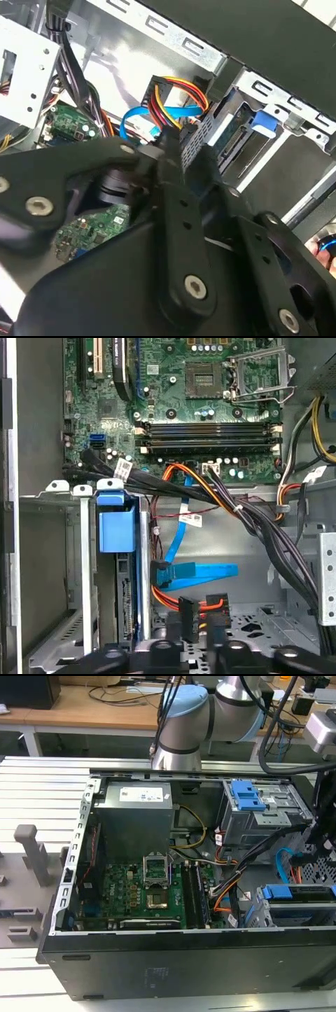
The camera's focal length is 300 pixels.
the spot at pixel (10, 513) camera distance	18.6cm.
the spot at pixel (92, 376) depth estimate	34.2cm.
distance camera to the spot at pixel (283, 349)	32.2cm.
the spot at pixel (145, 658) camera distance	10.7cm.
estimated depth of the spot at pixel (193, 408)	34.4cm.
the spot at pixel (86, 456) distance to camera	29.3cm.
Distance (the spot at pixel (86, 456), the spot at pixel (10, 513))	12.1cm.
